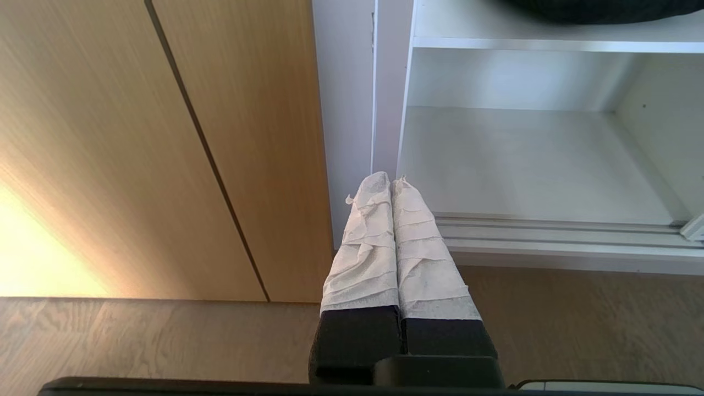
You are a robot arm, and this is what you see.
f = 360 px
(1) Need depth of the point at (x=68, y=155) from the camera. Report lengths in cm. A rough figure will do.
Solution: Around 51 centimeters.
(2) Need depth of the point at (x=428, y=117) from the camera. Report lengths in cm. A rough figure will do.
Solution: Around 121 centimeters.
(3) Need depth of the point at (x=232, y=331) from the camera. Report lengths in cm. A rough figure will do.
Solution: Around 79 centimeters.
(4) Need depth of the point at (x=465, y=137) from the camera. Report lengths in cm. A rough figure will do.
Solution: Around 114 centimeters.
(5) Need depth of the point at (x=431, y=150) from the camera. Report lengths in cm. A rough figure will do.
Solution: Around 110 centimeters.
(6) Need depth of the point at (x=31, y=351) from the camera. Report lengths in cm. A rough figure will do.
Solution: Around 78 centimeters.
